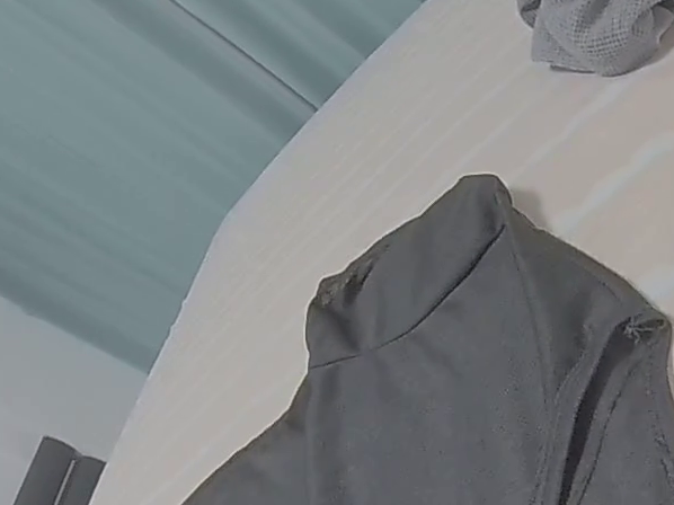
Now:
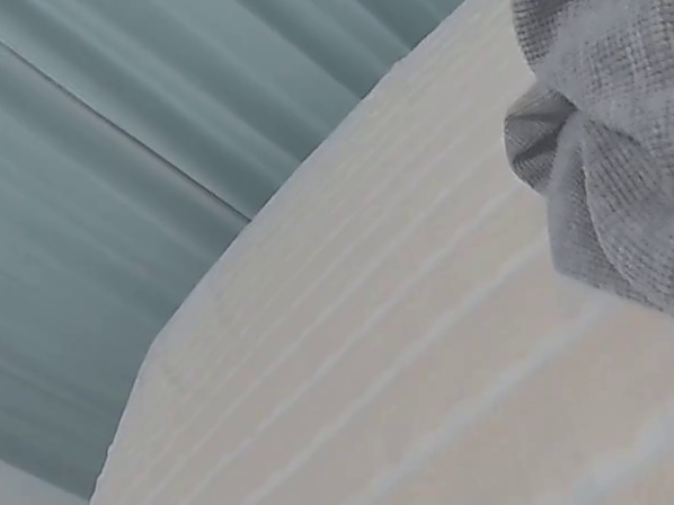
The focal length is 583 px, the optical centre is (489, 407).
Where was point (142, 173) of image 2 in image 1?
[220, 66]
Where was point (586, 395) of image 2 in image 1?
[540, 122]
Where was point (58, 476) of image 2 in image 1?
[123, 350]
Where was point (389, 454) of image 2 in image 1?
[420, 192]
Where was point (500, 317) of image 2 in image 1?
[501, 102]
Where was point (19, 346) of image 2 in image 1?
[95, 227]
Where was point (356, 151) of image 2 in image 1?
[416, 37]
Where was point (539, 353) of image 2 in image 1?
[519, 111]
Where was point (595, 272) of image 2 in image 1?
[552, 52]
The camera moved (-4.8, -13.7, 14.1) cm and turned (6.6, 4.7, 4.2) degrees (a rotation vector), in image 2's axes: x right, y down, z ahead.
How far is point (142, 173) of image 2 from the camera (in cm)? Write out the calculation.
Match in image 1: (220, 66)
Lens distortion: too large to triangulate
Estimated depth ≈ 136.5 cm
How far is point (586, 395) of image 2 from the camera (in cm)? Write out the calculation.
Match in image 1: (540, 122)
Lens distortion: too large to triangulate
Estimated depth ≈ 23.0 cm
